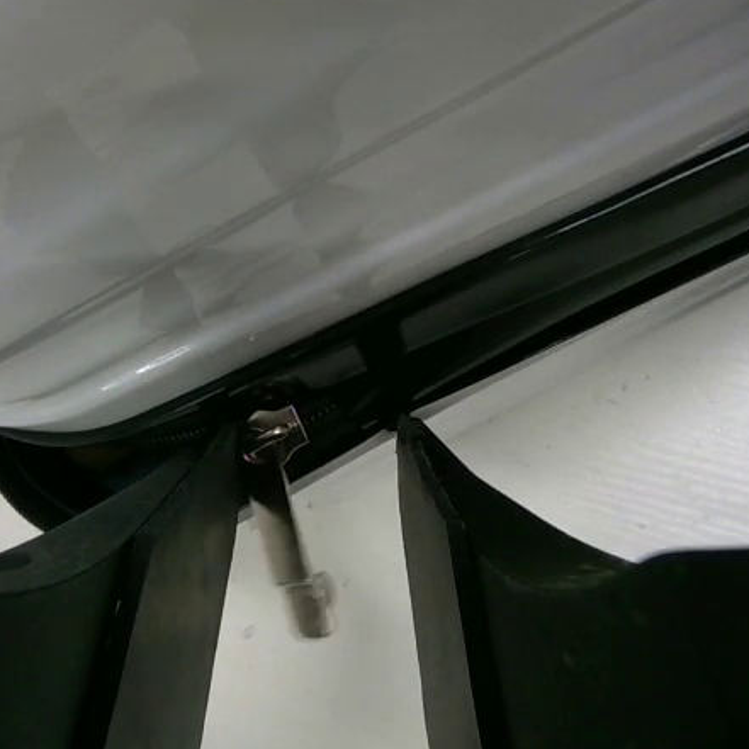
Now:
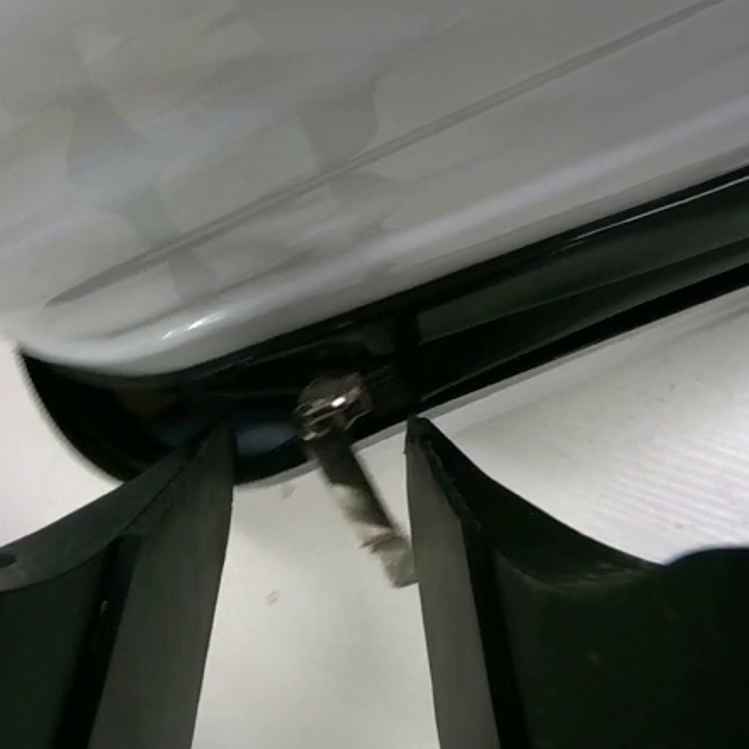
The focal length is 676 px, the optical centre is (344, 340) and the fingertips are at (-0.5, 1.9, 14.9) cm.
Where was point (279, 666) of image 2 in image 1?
[260, 700]
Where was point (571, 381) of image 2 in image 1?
[525, 389]
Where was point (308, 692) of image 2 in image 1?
[291, 723]
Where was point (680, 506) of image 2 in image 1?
[640, 506]
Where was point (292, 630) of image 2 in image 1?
[270, 663]
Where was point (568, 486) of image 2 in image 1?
[529, 494]
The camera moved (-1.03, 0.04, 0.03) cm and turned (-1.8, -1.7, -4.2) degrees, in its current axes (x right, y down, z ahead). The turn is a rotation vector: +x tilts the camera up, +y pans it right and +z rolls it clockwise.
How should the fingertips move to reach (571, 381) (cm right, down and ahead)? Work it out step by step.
Match in image 1: (525, 389)
Lens distortion: small
Corrected for the turn = (525, 389) rotated by (1.8, 1.7, 4.2) degrees = (543, 382)
Parallax in x = 543 - 571 = -28 px
Pixels from centre = 543 - 344 = 199 px
Depth = (focal length * move right - pixels from centre * move ahead) / parallax = (676 * (-1.03) - 199 * 0.03) / (-28) = (-696.28 - 5.97) / (-28) = -702.25 / (-28) = 25.1 cm
Right of the camera = (x - centre x) * depth / focal length = (571 - 344) * 25.1 / 676 = 8.4 cm
Down from the camera = (y - centre y) * depth / focal length = (381 - 340) * 25.1 / 676 = 1.5 cm
Offset = (right, down, depth) - fingertips = (8.4, 1.5, 25.1) - (-0.5, 1.9, 14.9) = (8.9, -0.4, 10.2) cm
Between the fingers? no
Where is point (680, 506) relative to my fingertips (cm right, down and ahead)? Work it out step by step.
Match in image 1: (640, 506)
Lens distortion: small
Corrected for the turn = (640, 506) rotated by (1.8, 1.7, 4.2) degrees = (649, 508)
Parallax in x = 649 - 680 = -31 px
Pixels from centre = 649 - 344 = 305 px
Depth = (focal length * move right - pixels from centre * move ahead) / parallax = (676 * (-1.03) - 305 * 0.03) / (-31) = (-696.28 - 9.15) / (-31) = -705.43 / (-31) = 22.8 cm
Right of the camera ~ 11.5 cm
Down from the camera ~ 5.7 cm
Offset = (right, down, depth) - fingertips = (11.5, 5.7, 22.8) - (-0.5, 1.9, 14.9) = (12.0, 3.8, 7.9) cm
Between the fingers? no
